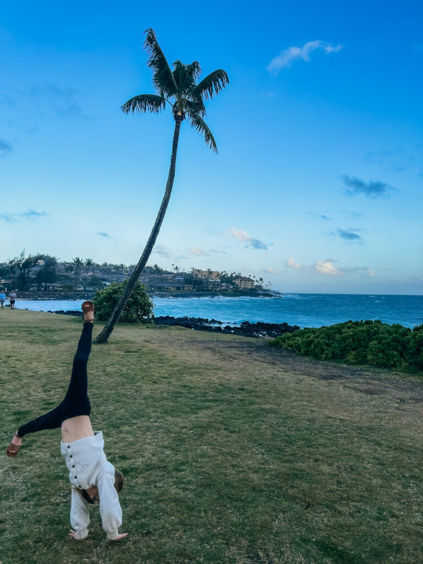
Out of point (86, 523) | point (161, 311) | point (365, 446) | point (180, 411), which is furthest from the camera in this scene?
point (161, 311)

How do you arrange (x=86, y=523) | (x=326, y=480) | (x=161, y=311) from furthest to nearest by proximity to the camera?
1. (x=161, y=311)
2. (x=326, y=480)
3. (x=86, y=523)

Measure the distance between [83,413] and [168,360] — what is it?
310 inches

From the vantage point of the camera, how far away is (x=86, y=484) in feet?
8.99

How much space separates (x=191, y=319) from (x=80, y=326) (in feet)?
51.0

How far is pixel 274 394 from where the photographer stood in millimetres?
7438

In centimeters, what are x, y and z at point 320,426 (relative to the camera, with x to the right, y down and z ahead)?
(164, 218, 565)

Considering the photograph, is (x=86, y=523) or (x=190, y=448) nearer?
(x=86, y=523)

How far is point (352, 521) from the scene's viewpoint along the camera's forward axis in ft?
10.8

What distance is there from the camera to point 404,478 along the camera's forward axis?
4102 mm

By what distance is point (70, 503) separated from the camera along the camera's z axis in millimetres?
3453

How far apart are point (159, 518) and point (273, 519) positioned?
993mm

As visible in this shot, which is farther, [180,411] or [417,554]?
[180,411]

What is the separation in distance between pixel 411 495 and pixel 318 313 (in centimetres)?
6384

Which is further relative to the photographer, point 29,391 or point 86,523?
point 29,391

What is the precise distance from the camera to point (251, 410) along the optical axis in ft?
20.7

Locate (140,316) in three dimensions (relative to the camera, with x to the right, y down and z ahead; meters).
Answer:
(-4.14, 2.01, 21.95)

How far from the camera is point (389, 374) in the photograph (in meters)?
10.1

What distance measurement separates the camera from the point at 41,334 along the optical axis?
579 inches

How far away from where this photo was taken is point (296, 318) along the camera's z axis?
54594 millimetres

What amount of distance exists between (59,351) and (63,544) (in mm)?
8994

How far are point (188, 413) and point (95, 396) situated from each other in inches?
73.5

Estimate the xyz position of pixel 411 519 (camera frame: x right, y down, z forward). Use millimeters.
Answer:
(1782, 2115, 3338)
